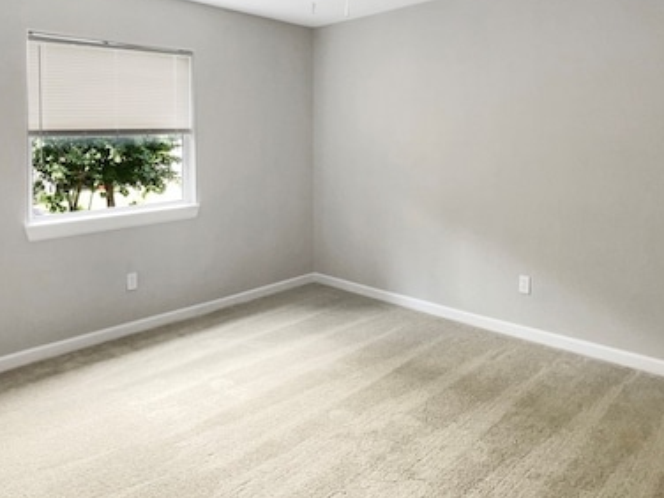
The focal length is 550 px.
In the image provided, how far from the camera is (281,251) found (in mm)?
5192

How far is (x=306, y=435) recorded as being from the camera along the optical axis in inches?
106

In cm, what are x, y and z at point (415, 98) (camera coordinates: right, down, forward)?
(68, -123, 442)

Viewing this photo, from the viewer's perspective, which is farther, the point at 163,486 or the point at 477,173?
the point at 477,173

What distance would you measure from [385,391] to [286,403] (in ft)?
1.88

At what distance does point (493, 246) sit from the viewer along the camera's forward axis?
4.08 m

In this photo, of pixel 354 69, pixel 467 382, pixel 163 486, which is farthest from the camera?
pixel 354 69

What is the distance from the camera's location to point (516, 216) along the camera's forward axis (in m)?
3.93

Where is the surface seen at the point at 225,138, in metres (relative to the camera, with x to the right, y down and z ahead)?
(-0.89, -0.93, 4.56)

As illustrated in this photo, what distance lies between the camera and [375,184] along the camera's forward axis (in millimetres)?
4840

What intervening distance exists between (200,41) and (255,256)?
187 centimetres

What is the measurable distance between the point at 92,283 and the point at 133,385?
3.20 ft

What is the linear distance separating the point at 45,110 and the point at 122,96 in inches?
22.3

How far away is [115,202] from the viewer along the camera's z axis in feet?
13.3

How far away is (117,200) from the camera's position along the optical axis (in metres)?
4.07

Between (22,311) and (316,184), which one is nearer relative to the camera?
(22,311)

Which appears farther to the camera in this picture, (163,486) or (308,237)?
(308,237)

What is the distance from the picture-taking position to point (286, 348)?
3.79m

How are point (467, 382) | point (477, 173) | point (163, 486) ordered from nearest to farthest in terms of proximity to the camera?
point (163, 486) < point (467, 382) < point (477, 173)

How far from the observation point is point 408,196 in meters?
4.60

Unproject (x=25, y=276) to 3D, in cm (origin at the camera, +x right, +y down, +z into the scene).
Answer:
(-194, 17, 349)

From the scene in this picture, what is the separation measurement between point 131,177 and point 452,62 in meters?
2.59

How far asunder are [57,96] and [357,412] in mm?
2734
